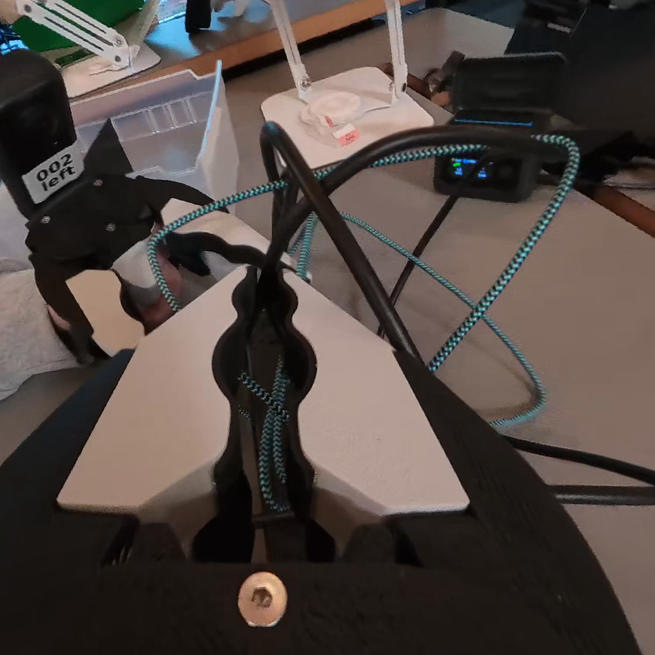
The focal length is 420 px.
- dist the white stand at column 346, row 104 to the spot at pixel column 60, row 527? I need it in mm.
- 537 mm.
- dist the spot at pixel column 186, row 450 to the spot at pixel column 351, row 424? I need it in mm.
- 30 mm.
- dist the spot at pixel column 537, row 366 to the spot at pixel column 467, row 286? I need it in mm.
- 73 mm.
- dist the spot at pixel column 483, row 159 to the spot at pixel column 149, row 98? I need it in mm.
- 350 mm.
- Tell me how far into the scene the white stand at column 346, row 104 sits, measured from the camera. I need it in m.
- 0.501 m.
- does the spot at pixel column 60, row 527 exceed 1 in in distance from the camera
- Yes.
